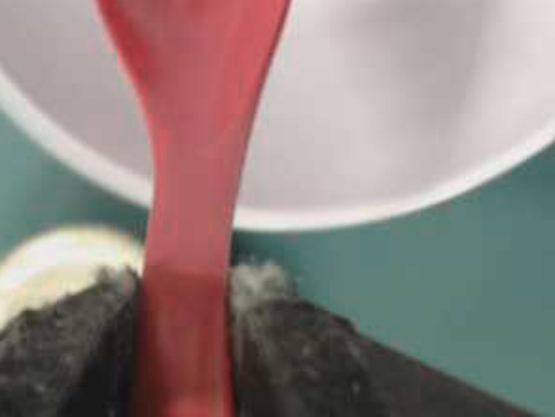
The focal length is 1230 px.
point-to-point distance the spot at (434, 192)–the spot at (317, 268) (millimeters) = 79
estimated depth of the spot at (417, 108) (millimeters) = 243
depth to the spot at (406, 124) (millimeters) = 241
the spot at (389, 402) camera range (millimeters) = 103
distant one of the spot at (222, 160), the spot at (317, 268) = spot at (317, 268)
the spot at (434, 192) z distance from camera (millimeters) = 218
